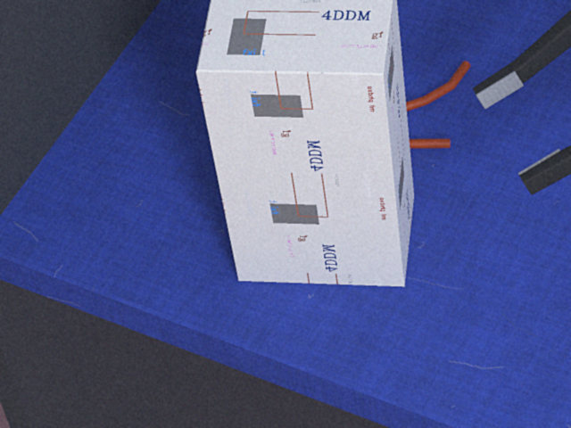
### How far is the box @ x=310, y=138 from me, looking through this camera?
The box @ x=310, y=138 sits about 108.3 cm away.

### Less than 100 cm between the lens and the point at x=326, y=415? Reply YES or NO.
NO

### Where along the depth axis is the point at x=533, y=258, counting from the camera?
The depth is 118.1 cm.

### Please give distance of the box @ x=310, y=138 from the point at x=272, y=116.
Approximately 2.5 cm.

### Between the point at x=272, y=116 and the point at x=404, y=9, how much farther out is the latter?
Just about 24.5 cm.

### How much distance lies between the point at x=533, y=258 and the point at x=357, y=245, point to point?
About 10.7 cm.

